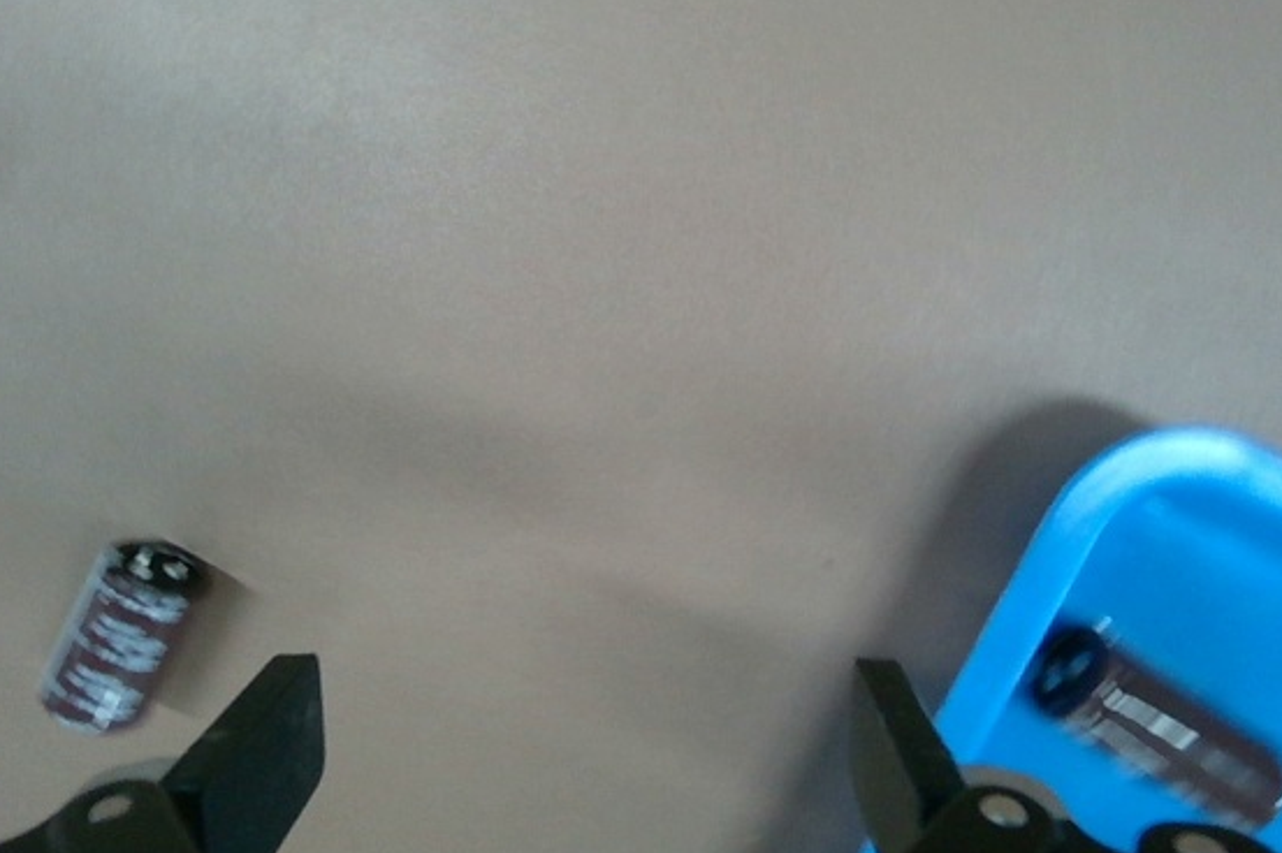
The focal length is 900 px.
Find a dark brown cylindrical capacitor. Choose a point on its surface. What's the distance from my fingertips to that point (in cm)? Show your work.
Where the fingertips would meet: pixel (586, 706), depth ≈ 16.4 cm
Dark brown cylindrical capacitor: pixel (142, 587), depth ≈ 24.5 cm
Ahead = object depth - fingertip depth = 24.5 - 16.4 = 8.1 cm
Right of the fingertips ≈ -12.7 cm
Down from the fingertips ≈ -0.2 cm
Straight-line distance = sqrt(ahead^2 + right^2 + down^2) = sqrt(8.1^2 + (-12.7)^2 + (-0.2)^2) = 15.1 cm
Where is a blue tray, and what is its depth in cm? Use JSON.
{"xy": [1225, 559], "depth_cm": 25.9}
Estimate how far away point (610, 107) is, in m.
0.251
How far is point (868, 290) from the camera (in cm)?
25.4
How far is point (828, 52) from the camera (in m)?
0.247
